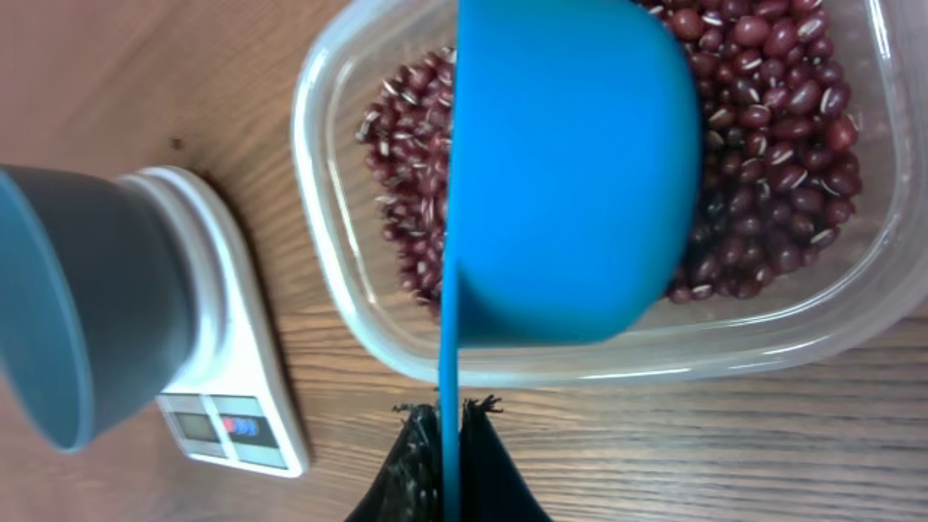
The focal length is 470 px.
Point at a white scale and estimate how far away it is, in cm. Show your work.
Location: (234, 421)
Edges: (154, 169), (246, 468)
Apparent size = √((246 − 154)² + (468 − 169)²) = 313 px
True size ≈ 21.5 cm
Distance = focal length × true size / apparent size = 470 × 21.5 / 313 = 32.3 cm
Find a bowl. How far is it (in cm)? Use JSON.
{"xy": [830, 305], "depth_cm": 14.5}
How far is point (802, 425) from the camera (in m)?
0.15
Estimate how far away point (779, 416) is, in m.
0.16
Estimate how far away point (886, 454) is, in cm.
14.5
